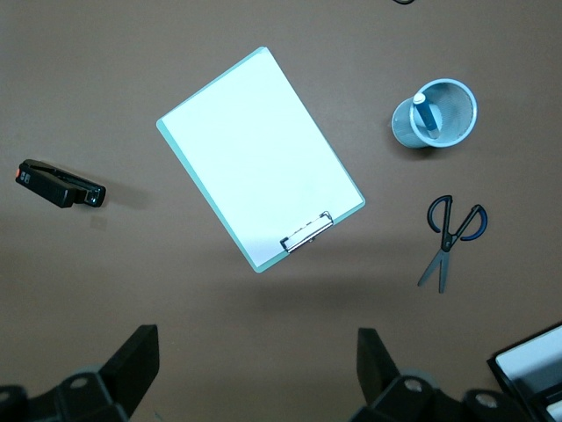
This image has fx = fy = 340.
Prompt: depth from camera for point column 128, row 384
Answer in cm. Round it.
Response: 12

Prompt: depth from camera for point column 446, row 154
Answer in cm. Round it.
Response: 55

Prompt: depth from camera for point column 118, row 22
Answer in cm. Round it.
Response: 56

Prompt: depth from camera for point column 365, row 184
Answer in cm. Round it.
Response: 56

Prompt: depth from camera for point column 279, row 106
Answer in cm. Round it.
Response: 56

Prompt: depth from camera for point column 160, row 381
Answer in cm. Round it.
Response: 61

